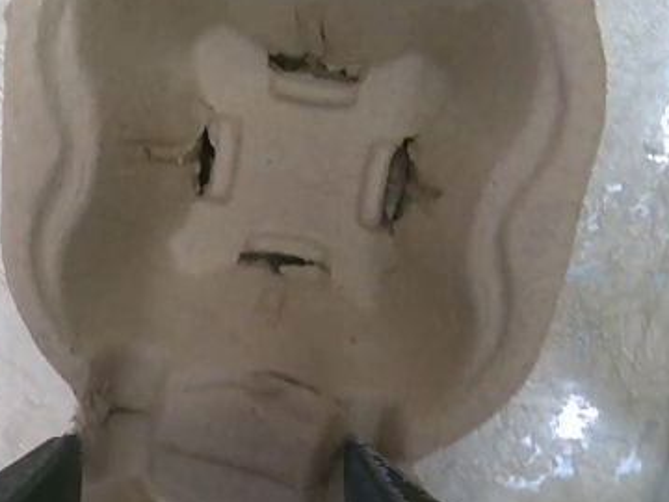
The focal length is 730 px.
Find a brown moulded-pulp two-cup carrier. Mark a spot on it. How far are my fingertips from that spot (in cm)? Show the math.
Where the fingertips would meet: at (211, 458), depth ≈ 14.8 cm
Brown moulded-pulp two-cup carrier: at (303, 110), depth ≈ 16.4 cm
Forward = object depth - fingertip depth = 16.4 - 14.8 = 1.6 cm
Right of the fingertips ≈ 2.0 cm
Down from the fingertips ≈ -7.6 cm
Total distance = √(forward² + right² + down²) = √(1.6² + 2.0² + (-7.6)²) = 8.0 cm
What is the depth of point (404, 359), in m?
0.148
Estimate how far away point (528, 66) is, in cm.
12.1
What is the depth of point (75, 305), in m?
0.149
